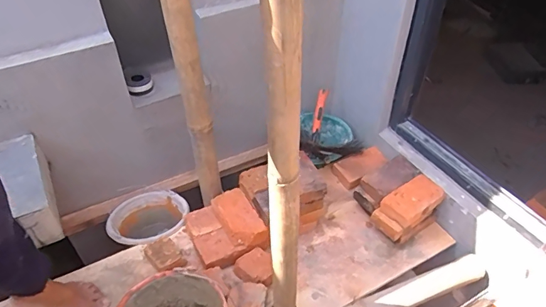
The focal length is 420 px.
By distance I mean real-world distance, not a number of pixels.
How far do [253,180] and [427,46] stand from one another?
2.163ft

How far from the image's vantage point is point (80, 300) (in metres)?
1.07

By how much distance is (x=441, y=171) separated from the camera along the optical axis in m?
1.38

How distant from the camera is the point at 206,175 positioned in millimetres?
1227

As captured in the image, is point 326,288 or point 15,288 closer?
point 15,288

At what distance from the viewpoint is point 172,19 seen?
0.88 metres

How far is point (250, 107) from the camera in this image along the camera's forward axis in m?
1.56

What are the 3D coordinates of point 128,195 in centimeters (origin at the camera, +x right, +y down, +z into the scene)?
(-47.8, 14.0, 139.3)

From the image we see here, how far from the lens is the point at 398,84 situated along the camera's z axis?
1373 millimetres

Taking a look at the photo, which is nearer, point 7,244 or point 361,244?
point 7,244

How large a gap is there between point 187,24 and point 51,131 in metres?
0.54

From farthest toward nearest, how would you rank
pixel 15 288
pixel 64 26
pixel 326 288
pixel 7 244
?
pixel 326 288 > pixel 64 26 > pixel 15 288 > pixel 7 244

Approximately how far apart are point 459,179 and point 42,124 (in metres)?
1.24

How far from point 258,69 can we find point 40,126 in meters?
0.74

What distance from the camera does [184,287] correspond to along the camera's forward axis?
98.7cm

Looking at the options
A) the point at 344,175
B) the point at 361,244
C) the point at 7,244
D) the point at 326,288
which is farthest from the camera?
the point at 344,175

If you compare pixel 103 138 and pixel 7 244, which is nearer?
pixel 7 244

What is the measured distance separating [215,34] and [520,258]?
121.7cm

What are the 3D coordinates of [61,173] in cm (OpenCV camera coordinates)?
(-64.9, 6.1, 129.3)

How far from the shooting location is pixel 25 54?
1026 mm

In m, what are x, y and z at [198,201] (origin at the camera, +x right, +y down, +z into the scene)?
(-0.248, 0.159, 1.397)

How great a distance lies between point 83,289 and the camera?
1.10m

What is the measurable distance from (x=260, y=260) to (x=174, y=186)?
1.417 ft
